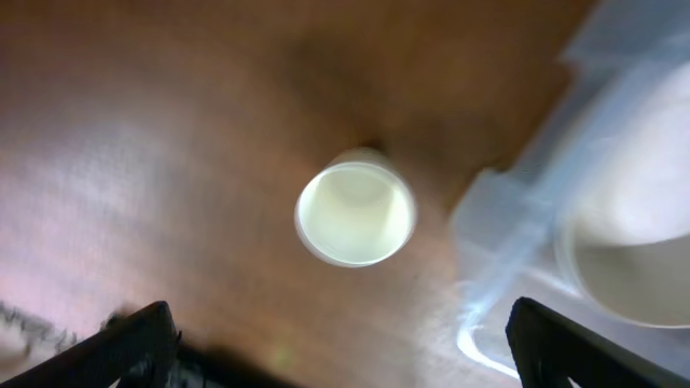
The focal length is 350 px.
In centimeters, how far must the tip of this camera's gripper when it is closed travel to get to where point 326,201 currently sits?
18.3

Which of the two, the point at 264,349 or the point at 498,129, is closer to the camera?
the point at 498,129

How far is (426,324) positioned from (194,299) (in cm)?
25.1

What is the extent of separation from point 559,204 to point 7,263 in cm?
56.7

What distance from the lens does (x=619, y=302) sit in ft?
0.866

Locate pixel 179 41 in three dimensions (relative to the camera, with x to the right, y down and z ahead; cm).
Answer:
(-13.8, -12.7, 28.7)

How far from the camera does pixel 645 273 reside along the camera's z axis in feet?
0.929

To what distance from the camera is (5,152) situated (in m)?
0.337

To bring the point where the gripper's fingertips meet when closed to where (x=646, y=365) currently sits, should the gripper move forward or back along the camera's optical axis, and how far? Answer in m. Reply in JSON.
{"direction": "back", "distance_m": 0.035}

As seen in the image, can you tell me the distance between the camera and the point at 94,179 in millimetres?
339

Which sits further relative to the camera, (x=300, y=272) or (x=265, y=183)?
(x=300, y=272)

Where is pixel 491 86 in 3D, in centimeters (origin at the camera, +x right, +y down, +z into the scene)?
(11.5, -8.6, 27.8)

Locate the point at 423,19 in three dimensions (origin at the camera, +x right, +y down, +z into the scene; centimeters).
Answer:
(5.8, -13.4, 26.6)

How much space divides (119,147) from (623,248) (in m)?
0.452

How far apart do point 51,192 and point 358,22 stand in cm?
34.3

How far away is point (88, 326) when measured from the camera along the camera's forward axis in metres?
0.410

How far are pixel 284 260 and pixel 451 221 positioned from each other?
0.549 feet

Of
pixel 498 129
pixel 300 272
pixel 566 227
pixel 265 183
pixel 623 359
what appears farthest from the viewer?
pixel 300 272

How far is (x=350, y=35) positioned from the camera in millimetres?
274

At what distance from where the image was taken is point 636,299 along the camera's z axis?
270 millimetres

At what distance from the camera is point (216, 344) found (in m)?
0.402

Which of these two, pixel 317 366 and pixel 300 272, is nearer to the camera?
pixel 300 272

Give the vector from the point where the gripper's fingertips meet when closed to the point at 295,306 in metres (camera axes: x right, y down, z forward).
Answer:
(-0.053, 0.085, 0.277)

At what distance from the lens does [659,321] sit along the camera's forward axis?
0.854 feet

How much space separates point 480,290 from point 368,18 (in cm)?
26.8

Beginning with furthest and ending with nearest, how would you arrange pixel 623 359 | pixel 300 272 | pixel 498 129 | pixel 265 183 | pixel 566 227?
pixel 300 272 → pixel 265 183 → pixel 498 129 → pixel 566 227 → pixel 623 359

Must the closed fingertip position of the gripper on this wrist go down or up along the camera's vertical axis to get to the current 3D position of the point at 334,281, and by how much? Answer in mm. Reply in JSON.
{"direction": "down", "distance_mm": 55}
